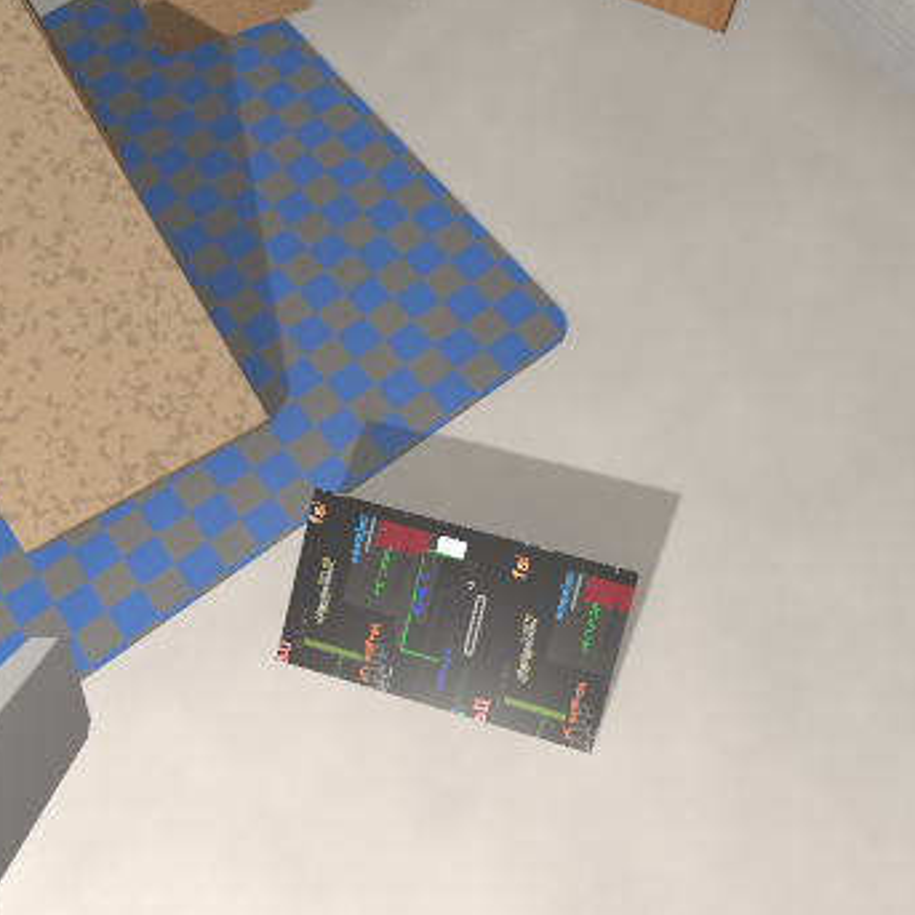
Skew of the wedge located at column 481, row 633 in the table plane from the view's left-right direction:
18°
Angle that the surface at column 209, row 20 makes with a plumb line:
0°
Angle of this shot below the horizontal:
65°
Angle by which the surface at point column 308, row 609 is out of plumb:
67°
